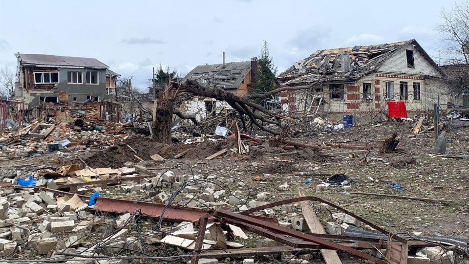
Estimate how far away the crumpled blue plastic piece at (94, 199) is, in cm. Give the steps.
Edges: (96, 192), (88, 206)
Physical span ≈ 23.9 cm
Apparent span = √((96 - 88)² + (206 - 192)²) = 16 px
Focal length ≈ 400 px
Depth = focal length · physical span / apparent span = 400 · 23.9 / 16 = 597.5 cm
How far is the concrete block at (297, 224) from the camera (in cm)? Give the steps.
Edges: (287, 222), (306, 222)
Physical span ≈ 21.7 cm
Apparent span = 306 - 287 = 19 px
Depth = focal length · physical span / apparent span = 400 · 21.7 / 19 = 456.8 cm
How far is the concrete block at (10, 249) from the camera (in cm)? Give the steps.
Edges: (9, 242), (9, 256)
Physical span ≈ 13.3 cm
Apparent span = 256 - 242 = 14 px
Depth = focal length · physical span / apparent span = 400 · 13.3 / 14 = 380.0 cm
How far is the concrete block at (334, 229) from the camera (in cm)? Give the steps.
Edges: (326, 228), (341, 228)
Physical span ≈ 17.3 cm
Apparent span = 341 - 326 = 15 px
Depth = focal length · physical span / apparent span = 400 · 17.3 / 15 = 461.3 cm
